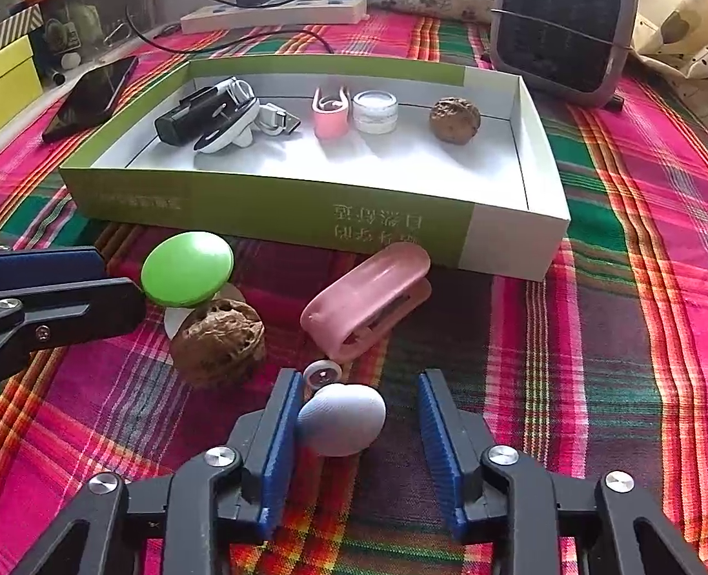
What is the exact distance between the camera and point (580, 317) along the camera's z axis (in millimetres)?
145

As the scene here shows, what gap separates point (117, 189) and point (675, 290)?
279mm

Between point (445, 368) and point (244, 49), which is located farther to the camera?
point (244, 49)

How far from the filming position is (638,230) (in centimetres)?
17.5

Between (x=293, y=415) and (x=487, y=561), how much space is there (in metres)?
0.073

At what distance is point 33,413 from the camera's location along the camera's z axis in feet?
0.387

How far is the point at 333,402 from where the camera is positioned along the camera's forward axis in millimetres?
101

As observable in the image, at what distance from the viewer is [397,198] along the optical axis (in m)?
0.135

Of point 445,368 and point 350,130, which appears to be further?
point 350,130

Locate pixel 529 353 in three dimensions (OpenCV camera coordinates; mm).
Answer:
(65, 25, 136)

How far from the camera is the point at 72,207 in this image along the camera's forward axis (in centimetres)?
19.9

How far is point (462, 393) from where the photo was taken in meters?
0.128

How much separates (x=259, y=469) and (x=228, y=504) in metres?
0.010

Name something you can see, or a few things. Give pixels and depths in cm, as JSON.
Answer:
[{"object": "plaid cloth", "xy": [681, 300], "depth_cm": 14.7}, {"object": "small heater", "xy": [563, 20], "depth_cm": 22.4}]

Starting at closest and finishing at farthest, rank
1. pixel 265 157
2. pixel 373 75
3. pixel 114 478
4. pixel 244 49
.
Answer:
pixel 114 478, pixel 265 157, pixel 373 75, pixel 244 49

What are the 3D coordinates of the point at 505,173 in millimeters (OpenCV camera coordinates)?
(83, -62, 200)

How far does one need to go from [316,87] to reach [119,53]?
43.3 centimetres

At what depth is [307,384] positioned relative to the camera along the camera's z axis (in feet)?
0.394
